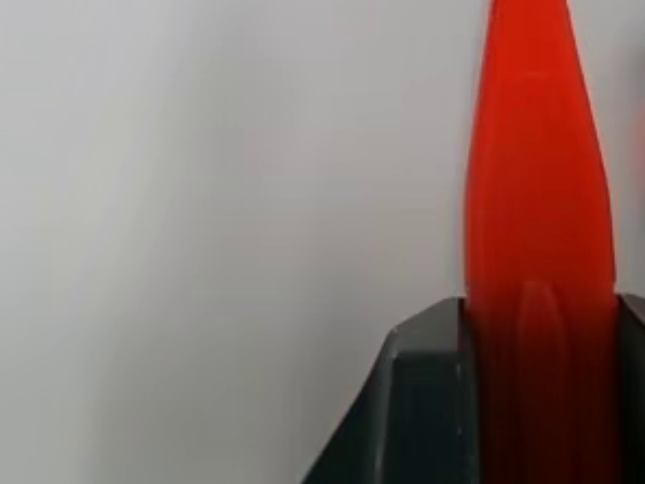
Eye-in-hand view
Q1. Depth difference? the point at 46,402 vs. the thin orange screwdriver near 539,192. Measure in centimetres. Answer in a sentence.
A1. From the camera, the point at 46,402 is more distant than the thin orange screwdriver near 539,192 by 3.9 centimetres.

Q2. Hey, which is nearer the camera, the point at 508,57 or the point at 142,430? Answer in a sentence.
A2. Of the point at 508,57 and the point at 142,430, the shallower in depth is the point at 508,57.

Q3. Judging by depth only, is the point at 600,212 nearer to the viewer than the point at 173,147? (yes/no)
A3. yes

Q4. What is the Euclidean distance between the point at 46,402 and the point at 142,430 in centimetres? Answer in a sentence.
A4. The point at 46,402 and the point at 142,430 are 1.4 centimetres apart.

Q5. If I drew a straight line from the point at 593,216 to the thin orange screwdriver near 539,192, how long would it be in centimetres? Answer in a sentence.
A5. The thin orange screwdriver near 539,192 lies at a distance from the point at 593,216 of about 0.6 centimetres.

Q6. How far into the scene is the point at 565,31, counting from the camera in centimetres? Answer in a sentence.
A6. Seen from the camera, the point at 565,31 lies at a depth of 9.4 centimetres.

Q7. How far into the scene is the point at 593,216, counting from the camera in centimetres? Answer in a sentence.
A7. From the viewpoint of this photo, the point at 593,216 is 8.6 centimetres away.

Q8. How far apart are the point at 508,57 and the point at 173,147 in real space, point to point in centimetres? Answer in a sentence.
A8. Taking depth into account, the point at 508,57 and the point at 173,147 are 7.2 centimetres apart.

